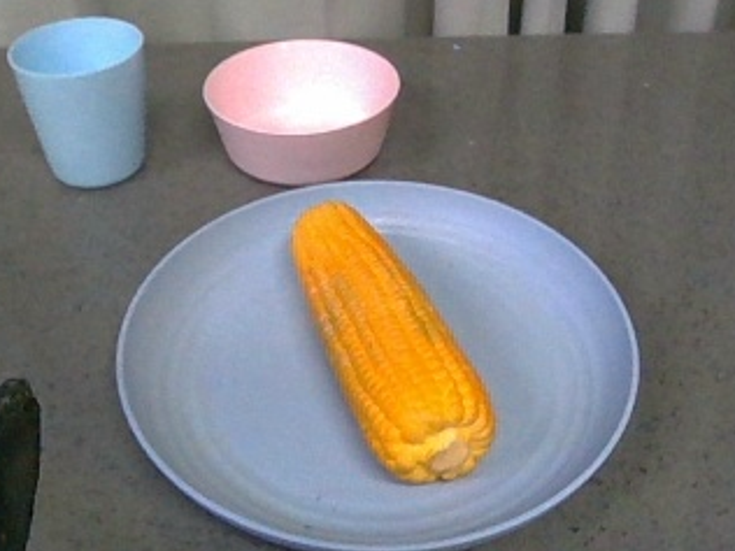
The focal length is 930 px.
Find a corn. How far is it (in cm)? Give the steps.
Pixel: (387, 331)
Edges: (333, 369), (441, 315)
Size in pixels = √((441 − 333)² + (369 − 315)²) = 121 px
True size ≈ 5.0 cm
Distance from the camera = focal length × true size ÷ size in pixels = 930 × 5.0 ÷ 121 = 38.4 cm
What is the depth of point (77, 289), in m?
0.473
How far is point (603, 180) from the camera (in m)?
0.550
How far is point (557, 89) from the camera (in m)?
0.646
